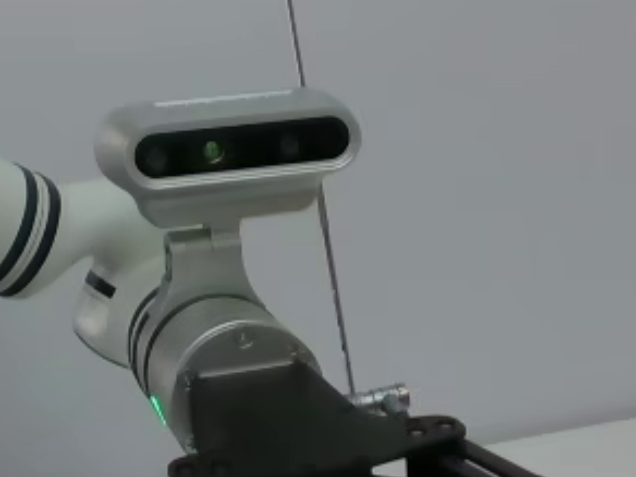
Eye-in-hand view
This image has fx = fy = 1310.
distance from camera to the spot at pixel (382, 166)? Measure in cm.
Around 88.4 centimeters.
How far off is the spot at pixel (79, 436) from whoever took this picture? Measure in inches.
Around 34.3 inches.
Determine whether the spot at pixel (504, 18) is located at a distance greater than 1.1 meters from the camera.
Nope.
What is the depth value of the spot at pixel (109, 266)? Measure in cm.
Around 61.2 centimeters.
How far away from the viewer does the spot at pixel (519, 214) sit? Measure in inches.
Around 35.5 inches.
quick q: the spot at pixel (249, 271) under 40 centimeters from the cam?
Nope.
